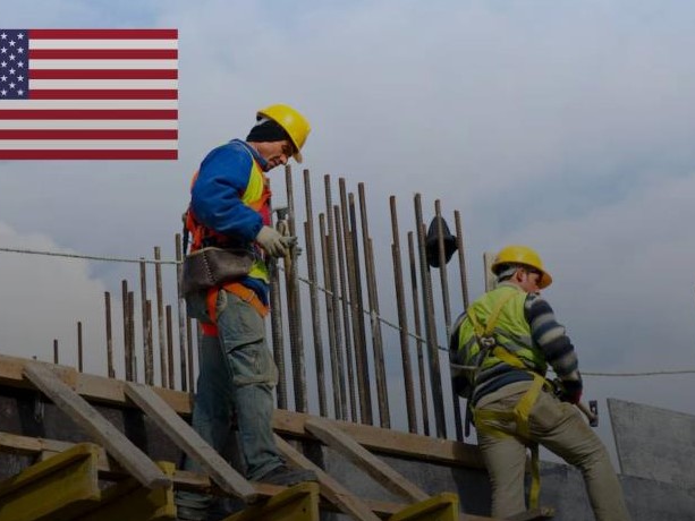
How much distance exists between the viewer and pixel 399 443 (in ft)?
45.5

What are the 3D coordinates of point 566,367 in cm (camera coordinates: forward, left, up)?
(1372, -123, -60)

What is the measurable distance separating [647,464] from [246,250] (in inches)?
235

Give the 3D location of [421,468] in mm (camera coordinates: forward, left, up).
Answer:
(14181, -429, -1210)

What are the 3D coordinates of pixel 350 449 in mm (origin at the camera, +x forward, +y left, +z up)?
(12478, -17, -966)

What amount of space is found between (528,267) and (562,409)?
3.57ft

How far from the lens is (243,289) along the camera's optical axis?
38.2 ft

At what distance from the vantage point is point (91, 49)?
63.6 feet

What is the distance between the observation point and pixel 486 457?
1393 centimetres

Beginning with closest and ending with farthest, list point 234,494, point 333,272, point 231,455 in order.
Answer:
point 234,494, point 231,455, point 333,272

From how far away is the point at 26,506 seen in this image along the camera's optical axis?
31.1ft

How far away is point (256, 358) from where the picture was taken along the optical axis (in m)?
11.4

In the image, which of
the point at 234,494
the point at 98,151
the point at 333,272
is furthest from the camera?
the point at 98,151

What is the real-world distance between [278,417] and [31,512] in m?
3.36

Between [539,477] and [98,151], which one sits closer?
[539,477]

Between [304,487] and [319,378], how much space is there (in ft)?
16.6

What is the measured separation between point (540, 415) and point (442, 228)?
3.32 metres

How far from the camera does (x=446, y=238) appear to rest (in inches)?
663

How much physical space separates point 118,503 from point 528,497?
494cm

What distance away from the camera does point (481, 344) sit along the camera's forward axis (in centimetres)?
1402

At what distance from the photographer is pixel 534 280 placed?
14548 mm

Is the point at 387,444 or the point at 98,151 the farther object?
the point at 98,151

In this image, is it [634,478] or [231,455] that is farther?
[634,478]
